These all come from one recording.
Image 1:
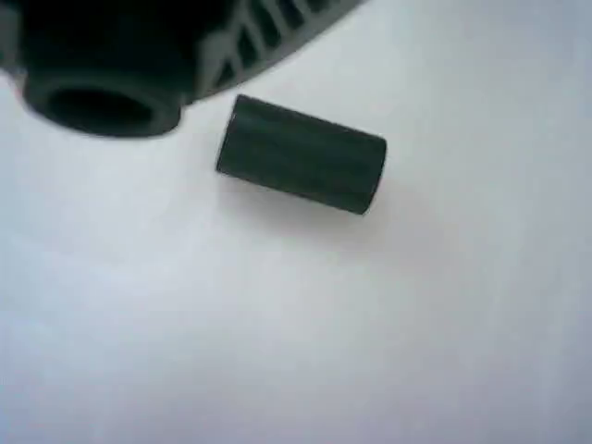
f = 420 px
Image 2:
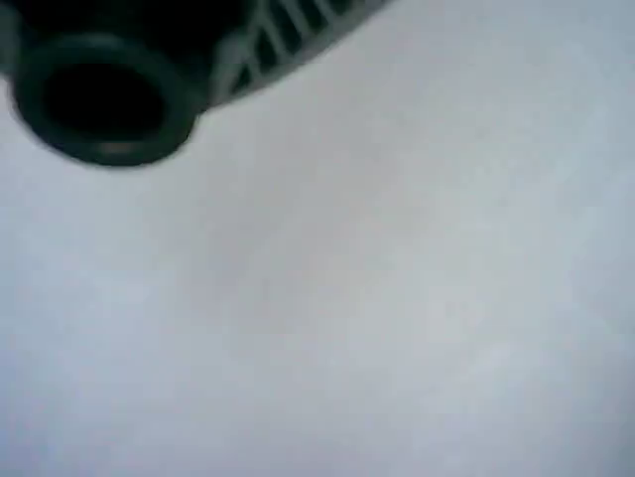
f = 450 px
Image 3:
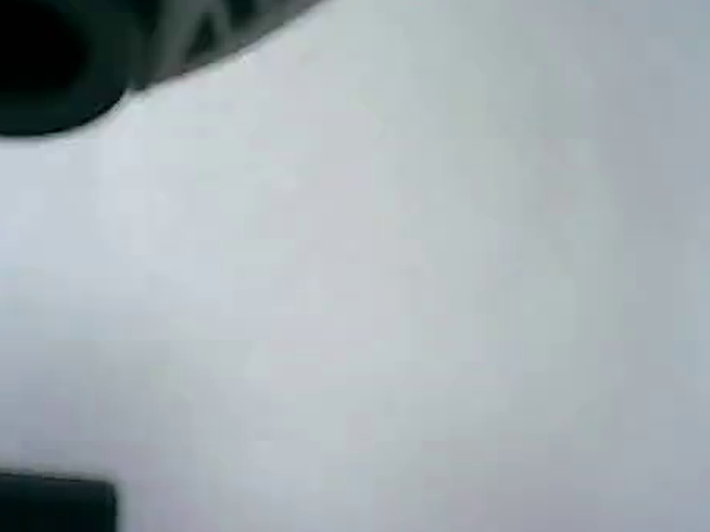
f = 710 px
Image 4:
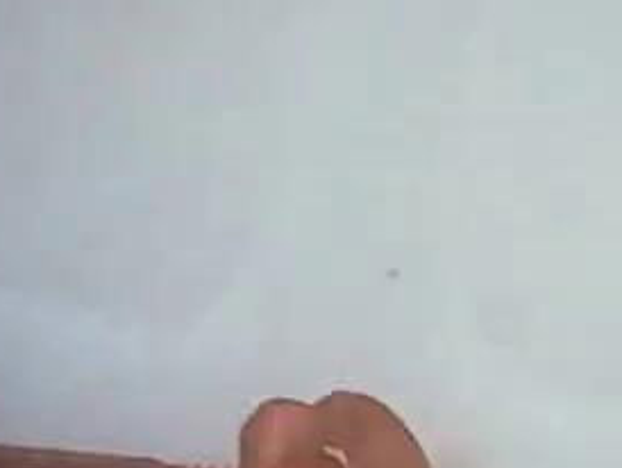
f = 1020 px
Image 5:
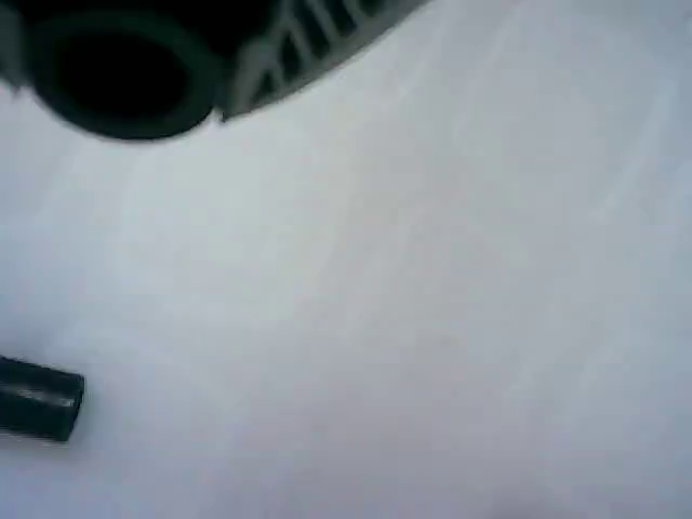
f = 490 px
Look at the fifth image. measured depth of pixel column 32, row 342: 27.5cm
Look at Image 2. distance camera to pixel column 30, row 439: 22.1cm
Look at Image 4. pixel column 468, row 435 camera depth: 23.4cm
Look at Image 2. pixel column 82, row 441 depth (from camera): 22.3cm
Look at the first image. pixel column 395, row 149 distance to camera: 21.4cm
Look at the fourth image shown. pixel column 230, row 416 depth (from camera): 23.9cm
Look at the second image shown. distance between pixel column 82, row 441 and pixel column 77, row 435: 0.4cm
